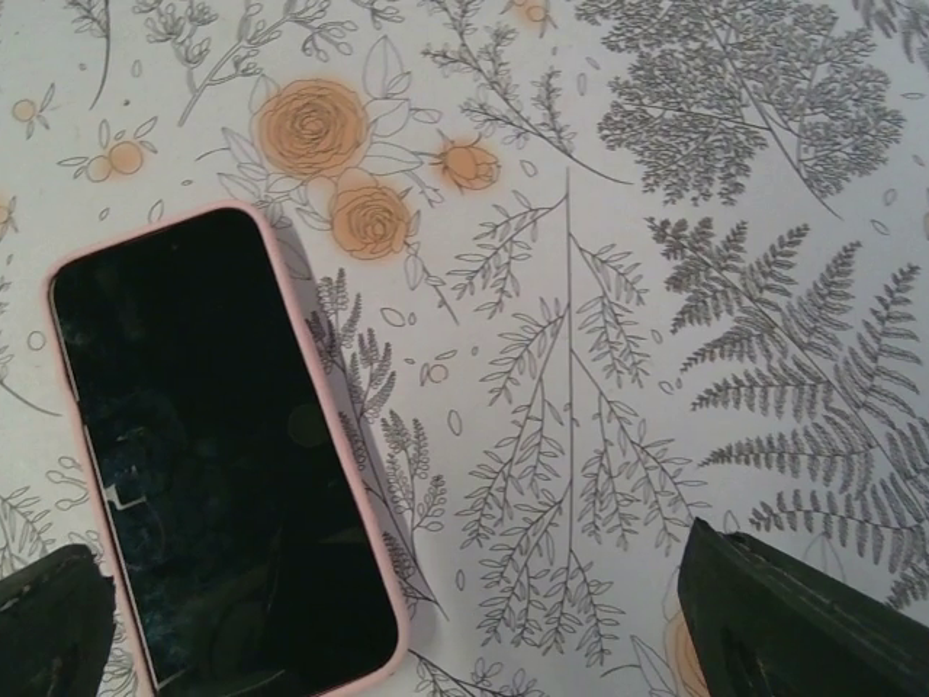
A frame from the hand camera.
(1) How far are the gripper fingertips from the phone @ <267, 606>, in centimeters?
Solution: About 9.7 centimeters.
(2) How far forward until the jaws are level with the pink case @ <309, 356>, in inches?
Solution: 3.9 inches from the fingertips.
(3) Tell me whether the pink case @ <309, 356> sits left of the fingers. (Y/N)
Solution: Y
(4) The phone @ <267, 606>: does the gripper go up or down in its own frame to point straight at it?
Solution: Go down.
